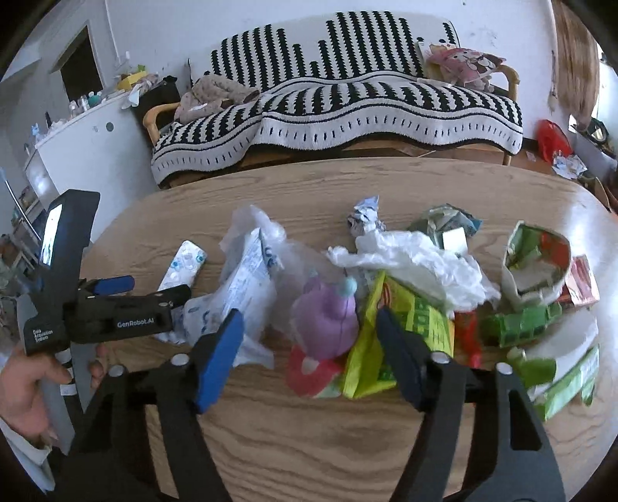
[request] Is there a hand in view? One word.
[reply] Yes
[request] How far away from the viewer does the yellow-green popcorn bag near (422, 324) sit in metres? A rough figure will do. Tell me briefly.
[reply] Estimated at 0.12 m.
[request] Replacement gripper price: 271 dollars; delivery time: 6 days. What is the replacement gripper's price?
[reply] 271 dollars
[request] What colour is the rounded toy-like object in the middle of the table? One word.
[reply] Purple
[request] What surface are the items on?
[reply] They are on a wooden tabletop.
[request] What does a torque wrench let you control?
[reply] How tightly a bolt is turned
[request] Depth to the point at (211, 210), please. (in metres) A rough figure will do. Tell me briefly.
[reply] The camera is 0.34 m from the point at (211, 210).
